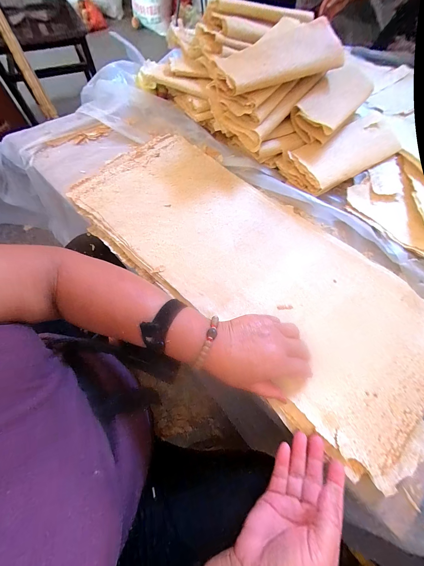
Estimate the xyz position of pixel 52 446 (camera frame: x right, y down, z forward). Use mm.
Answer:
(-138, 142, 197)

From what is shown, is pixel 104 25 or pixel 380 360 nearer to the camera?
pixel 380 360

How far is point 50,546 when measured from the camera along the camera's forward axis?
159 millimetres

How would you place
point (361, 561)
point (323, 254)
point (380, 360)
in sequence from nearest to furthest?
point (380, 360), point (323, 254), point (361, 561)

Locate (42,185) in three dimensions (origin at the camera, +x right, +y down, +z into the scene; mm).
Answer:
(-412, -236, 551)

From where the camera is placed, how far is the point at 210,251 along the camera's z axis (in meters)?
0.415

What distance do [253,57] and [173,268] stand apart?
42.4 centimetres

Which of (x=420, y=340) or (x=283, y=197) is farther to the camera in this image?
(x=283, y=197)

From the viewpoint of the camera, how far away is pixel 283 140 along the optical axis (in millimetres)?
481

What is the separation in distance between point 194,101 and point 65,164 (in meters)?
0.322

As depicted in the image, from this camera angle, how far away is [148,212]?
1.458ft

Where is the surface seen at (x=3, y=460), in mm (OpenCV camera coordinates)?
(-148, 126, 161)

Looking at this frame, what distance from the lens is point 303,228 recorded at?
1.457 feet

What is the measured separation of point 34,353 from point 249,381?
0.242m

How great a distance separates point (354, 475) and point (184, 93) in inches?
29.28

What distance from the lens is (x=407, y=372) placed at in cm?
33.6

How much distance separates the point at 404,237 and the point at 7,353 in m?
0.623

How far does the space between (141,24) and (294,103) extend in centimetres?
198.2

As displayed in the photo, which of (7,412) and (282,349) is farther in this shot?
(282,349)

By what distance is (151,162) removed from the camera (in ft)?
1.634

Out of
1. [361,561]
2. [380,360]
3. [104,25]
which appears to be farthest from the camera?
[104,25]

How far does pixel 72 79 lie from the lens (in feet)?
3.539

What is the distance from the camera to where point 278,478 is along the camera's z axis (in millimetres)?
274
